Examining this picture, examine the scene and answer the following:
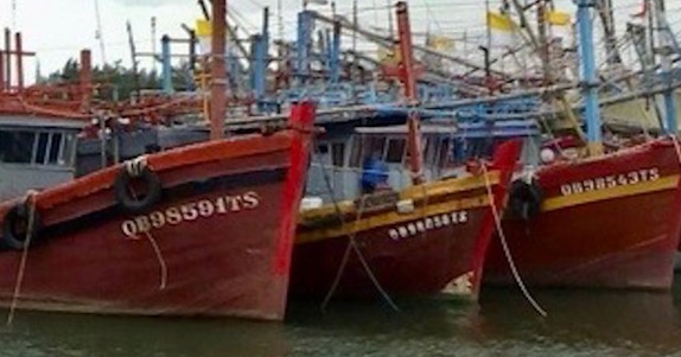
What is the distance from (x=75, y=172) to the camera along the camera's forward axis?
2422cm

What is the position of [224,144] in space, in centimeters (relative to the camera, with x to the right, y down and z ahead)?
(-159, -47, 1970)

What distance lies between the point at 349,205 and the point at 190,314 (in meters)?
3.33

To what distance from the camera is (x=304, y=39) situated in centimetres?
3436

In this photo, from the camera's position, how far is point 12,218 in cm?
2141

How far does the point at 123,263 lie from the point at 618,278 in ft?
29.9

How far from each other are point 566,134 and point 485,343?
12.6 meters

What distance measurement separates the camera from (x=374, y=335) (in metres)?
21.1

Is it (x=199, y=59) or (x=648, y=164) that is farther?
(x=199, y=59)

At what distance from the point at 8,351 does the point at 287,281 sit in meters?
3.97

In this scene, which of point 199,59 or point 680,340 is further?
point 199,59

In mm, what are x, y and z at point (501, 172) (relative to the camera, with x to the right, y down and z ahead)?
(2517, -92, 22281)

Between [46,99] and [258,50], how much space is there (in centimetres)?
943

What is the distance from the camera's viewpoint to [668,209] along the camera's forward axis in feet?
80.2

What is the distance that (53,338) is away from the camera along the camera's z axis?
20.6 m

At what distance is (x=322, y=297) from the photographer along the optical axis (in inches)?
941

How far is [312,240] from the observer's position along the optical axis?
2335 centimetres

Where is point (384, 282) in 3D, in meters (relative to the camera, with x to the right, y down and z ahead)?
(0.73, 1.71, 23.48)

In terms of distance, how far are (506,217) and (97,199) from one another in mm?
7650

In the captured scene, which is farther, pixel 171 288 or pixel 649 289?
pixel 649 289

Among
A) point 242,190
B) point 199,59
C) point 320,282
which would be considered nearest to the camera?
point 242,190

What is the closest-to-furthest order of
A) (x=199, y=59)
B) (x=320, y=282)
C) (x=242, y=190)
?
(x=242, y=190), (x=320, y=282), (x=199, y=59)

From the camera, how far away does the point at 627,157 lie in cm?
2393
